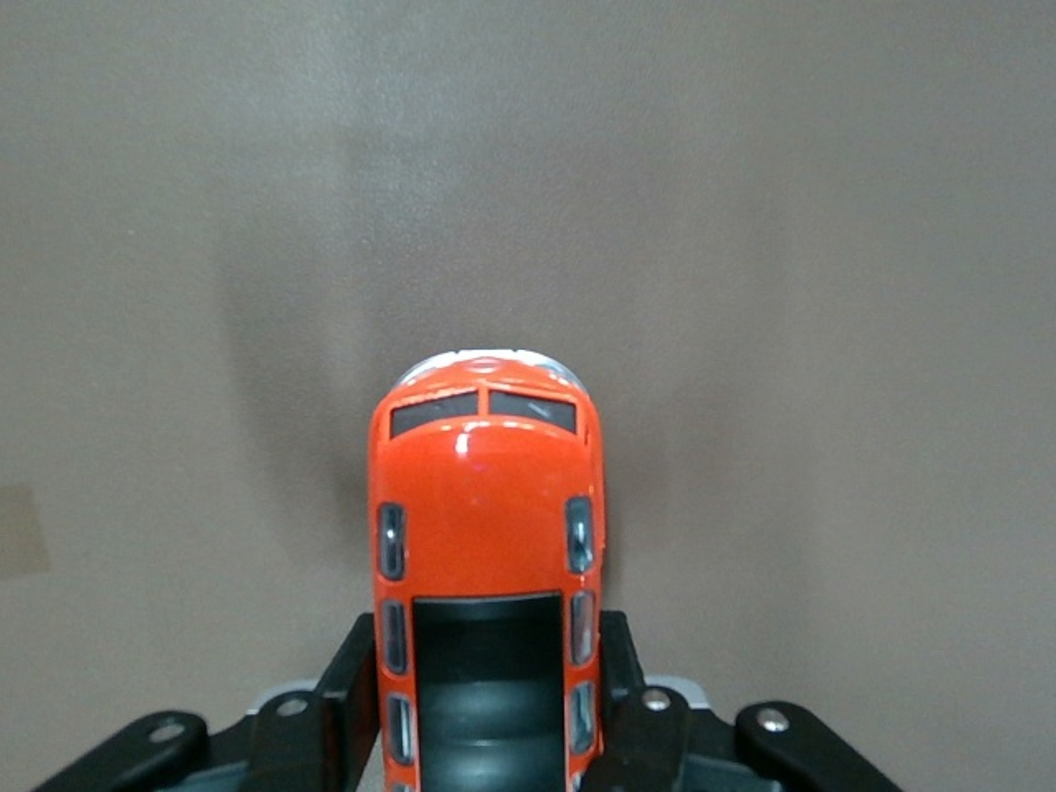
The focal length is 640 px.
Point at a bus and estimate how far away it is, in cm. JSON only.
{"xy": [485, 474], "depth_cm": 11.2}
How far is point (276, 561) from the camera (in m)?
0.163
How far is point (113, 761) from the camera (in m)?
0.099
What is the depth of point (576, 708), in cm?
11.9
